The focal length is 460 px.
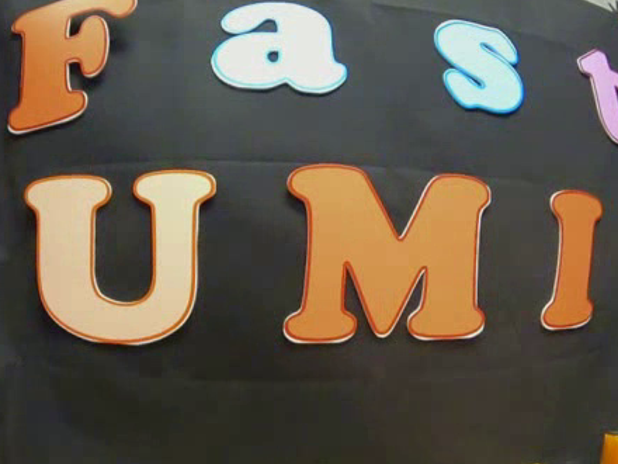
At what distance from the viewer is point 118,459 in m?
0.50

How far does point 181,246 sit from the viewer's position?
54.2 cm

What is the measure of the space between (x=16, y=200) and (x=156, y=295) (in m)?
0.25

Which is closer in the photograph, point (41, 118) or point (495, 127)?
point (41, 118)

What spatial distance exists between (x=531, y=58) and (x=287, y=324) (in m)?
0.64

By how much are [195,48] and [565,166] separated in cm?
59.5

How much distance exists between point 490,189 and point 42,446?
76.4cm

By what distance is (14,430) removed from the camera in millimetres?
480

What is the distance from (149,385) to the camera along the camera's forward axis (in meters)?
0.52

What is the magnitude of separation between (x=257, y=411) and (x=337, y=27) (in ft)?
2.01

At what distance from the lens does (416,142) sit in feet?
1.94

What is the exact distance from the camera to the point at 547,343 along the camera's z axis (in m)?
0.63

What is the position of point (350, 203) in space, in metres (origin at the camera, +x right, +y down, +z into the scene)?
(0.053, -0.042, 0.569)

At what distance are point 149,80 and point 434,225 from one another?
0.44m

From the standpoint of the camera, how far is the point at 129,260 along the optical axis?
0.54 metres

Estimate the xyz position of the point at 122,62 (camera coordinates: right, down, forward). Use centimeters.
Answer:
(-23.9, -27.4, 54.3)

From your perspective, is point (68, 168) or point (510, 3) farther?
point (510, 3)

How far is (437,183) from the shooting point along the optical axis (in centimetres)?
59.2

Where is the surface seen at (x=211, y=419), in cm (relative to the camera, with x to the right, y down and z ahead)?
(-12.2, 28.2, 53.8)

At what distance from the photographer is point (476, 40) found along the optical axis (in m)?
0.63
